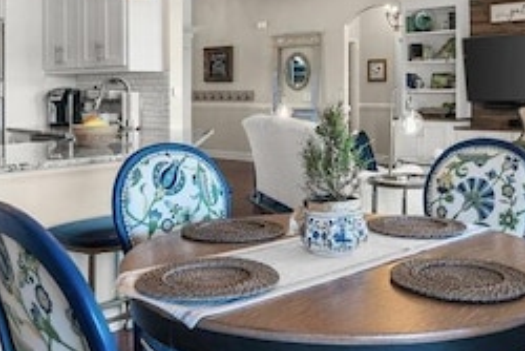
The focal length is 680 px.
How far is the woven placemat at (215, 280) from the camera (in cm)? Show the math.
Endpoints: (134, 287), (279, 276)
True size ≈ 33.8 cm
Size in the image = √((279 − 134)² + (287 − 276)²) = 145 px
Distance from the camera = focal length × true size / size in the image = 680 × 33.8 / 145 = 158.5 cm
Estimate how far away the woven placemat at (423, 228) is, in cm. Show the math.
Endpoints: (367, 225), (465, 230)
True size ≈ 31.0 cm
Size in the image = √((465 − 367)² + (230 − 225)²) = 98 px
Distance from the camera = focal length × true size / size in the image = 680 × 31.0 / 98 = 215.1 cm
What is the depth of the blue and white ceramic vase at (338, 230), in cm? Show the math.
Endpoints: (301, 227), (367, 227)
True size ≈ 18.1 cm
Size in the image = 367 − 301 = 66 px
Distance from the camera = focal length × true size / size in the image = 680 × 18.1 / 66 = 186.5 cm
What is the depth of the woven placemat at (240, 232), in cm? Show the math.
Endpoints: (180, 231), (286, 231)
True size ≈ 33.2 cm
Size in the image = 286 − 180 = 106 px
Distance from the camera = focal length × true size / size in the image = 680 × 33.2 / 106 = 213.0 cm
